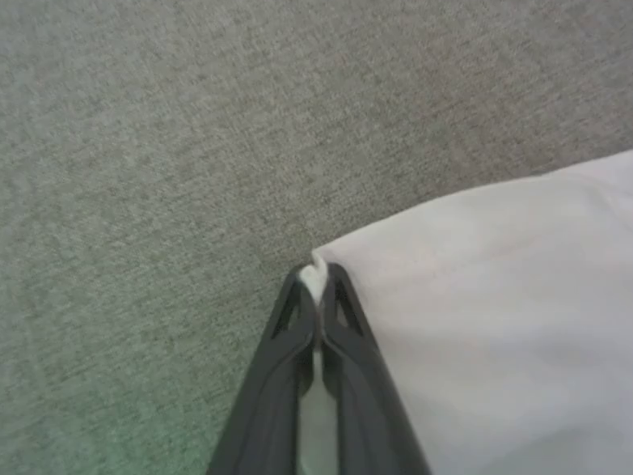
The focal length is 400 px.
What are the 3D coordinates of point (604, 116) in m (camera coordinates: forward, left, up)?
(0.109, -0.083, 0.035)

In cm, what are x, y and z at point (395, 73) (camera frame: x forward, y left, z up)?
(11.5, -2.3, 4.8)

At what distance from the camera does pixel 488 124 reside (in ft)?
0.361

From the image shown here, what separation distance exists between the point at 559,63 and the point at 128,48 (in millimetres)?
131

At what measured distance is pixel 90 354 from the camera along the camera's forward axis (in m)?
0.103

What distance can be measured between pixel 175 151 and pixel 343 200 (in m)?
0.049

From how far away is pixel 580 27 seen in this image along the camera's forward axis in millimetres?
116

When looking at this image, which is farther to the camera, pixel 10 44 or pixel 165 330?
pixel 10 44

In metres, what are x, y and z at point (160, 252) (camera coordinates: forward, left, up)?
(0.107, 0.041, -0.004)

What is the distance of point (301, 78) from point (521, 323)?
0.089 m

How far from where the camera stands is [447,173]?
107 mm

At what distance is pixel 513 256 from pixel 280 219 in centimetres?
6.2

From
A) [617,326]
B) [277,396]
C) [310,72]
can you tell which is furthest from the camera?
[310,72]

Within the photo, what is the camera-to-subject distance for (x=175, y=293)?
105 millimetres

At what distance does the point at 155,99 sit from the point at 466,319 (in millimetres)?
106

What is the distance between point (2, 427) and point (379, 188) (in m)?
0.112

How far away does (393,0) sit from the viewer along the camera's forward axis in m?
0.121

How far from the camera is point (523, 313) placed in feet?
0.324

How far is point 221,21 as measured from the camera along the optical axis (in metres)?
0.122

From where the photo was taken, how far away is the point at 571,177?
0.344 feet

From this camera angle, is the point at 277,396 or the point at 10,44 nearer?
the point at 277,396

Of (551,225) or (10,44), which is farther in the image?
(10,44)

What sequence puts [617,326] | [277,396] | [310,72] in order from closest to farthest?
[277,396]
[617,326]
[310,72]
